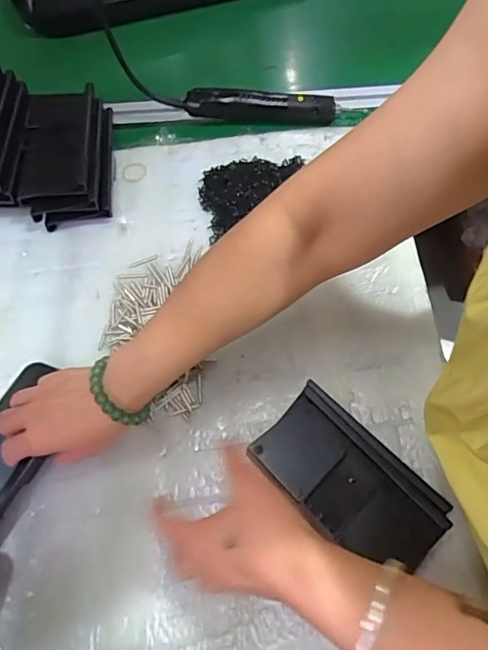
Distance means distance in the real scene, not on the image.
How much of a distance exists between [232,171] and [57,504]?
0.396 metres

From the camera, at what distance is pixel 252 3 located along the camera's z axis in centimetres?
77.9

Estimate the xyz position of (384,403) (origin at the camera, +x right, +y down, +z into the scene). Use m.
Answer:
(0.143, 0.077, 0.491)

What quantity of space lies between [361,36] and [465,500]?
0.780 meters

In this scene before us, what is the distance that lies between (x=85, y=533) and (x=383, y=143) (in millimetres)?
422

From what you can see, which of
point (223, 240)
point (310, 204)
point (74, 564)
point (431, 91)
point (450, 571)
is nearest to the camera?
point (431, 91)

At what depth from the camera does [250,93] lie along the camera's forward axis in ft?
2.095

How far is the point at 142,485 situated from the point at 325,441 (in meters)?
0.177

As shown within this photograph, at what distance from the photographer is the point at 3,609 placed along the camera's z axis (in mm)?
469

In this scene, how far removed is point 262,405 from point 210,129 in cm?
39.4

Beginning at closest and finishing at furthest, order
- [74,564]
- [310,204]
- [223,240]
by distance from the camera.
[310,204]
[223,240]
[74,564]

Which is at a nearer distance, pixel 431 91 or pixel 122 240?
pixel 431 91

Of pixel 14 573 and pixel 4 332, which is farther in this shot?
pixel 4 332

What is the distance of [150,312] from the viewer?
550mm

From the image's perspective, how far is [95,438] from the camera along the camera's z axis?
0.444 m

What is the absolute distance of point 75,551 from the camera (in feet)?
1.589

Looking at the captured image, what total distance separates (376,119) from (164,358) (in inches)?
9.20

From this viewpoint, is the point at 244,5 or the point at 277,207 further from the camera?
the point at 244,5

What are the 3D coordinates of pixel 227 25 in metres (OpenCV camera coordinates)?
(-0.026, -0.498, 0.790)

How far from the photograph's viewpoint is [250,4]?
0.778 meters

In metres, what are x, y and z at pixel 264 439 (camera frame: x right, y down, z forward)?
(0.021, 0.101, 0.458)

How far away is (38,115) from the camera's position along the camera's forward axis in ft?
2.047

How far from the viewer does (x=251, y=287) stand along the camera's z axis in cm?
36.3
